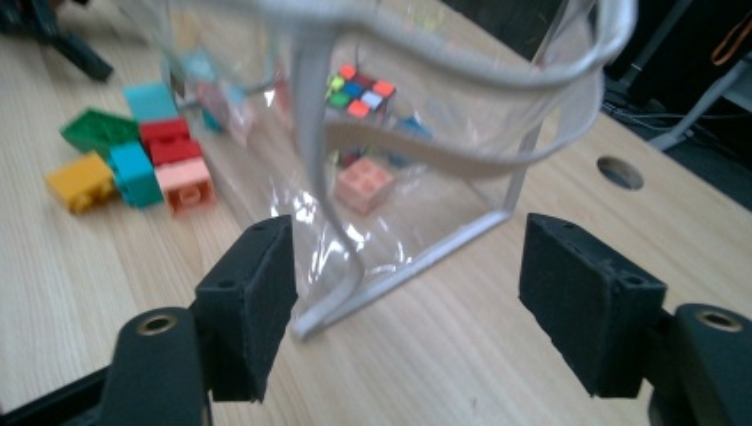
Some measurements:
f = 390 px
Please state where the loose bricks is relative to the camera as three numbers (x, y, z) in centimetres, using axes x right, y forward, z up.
(-16.0, 25.4, 3.2)
